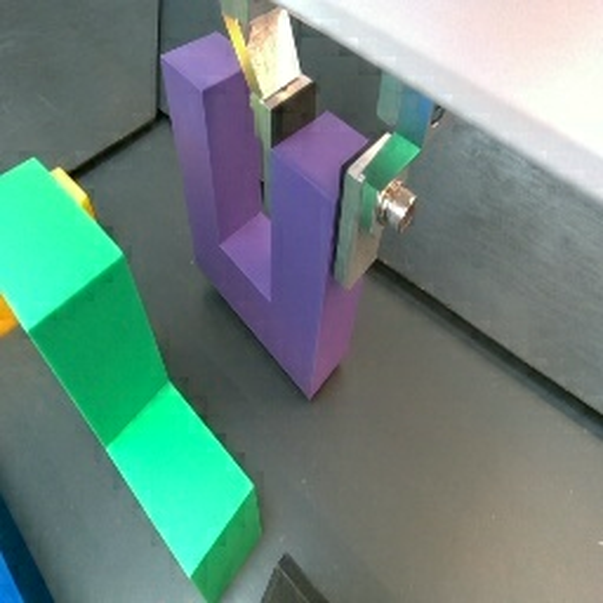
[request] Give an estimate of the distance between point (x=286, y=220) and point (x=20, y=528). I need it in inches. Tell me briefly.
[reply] I'd say 6.3 inches.
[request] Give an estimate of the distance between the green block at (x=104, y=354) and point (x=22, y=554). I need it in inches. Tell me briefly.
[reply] I'd say 3.4 inches.
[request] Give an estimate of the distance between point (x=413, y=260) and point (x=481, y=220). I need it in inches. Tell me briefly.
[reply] I'd say 1.7 inches.
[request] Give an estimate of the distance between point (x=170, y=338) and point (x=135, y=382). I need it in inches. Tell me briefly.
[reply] I'd say 3.3 inches.
